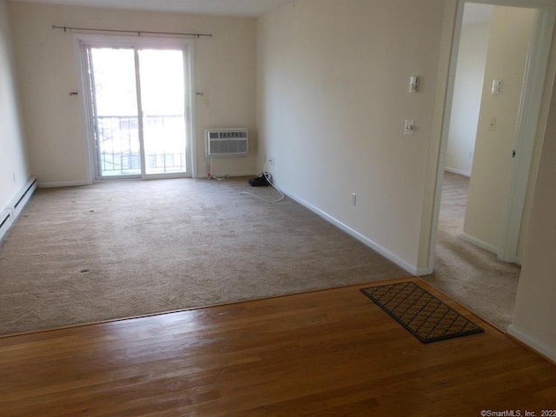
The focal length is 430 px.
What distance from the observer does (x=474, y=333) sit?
2595mm

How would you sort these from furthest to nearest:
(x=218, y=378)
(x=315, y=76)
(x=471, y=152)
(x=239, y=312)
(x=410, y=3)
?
(x=471, y=152) → (x=315, y=76) → (x=410, y=3) → (x=239, y=312) → (x=218, y=378)

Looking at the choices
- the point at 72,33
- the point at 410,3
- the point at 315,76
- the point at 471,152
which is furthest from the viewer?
the point at 471,152

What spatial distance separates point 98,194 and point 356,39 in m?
3.87

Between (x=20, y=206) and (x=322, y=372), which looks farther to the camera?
(x=20, y=206)

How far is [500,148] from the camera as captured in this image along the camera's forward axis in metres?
3.83

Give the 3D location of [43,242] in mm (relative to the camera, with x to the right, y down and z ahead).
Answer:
(-2148, 315, 3976)

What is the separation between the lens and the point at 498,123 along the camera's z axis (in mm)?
3851

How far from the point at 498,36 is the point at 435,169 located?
156cm

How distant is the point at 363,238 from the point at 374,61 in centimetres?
161

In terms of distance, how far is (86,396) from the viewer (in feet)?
6.63

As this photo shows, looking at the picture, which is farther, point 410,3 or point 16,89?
point 16,89

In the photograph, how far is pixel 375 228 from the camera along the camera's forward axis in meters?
3.95

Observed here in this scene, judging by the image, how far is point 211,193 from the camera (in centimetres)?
598

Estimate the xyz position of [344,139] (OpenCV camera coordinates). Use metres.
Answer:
(0.67, -0.70, 4.40)

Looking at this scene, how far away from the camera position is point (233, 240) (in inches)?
163

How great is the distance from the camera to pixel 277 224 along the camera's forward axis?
4.66 m

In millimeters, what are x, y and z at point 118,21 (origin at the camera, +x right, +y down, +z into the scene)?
(-2212, -2591, 6006)

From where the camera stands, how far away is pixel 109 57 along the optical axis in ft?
20.5

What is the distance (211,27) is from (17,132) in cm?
305

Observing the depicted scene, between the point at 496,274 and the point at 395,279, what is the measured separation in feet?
2.82

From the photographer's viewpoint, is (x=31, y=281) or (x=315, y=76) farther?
(x=315, y=76)

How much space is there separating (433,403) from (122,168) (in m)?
5.89
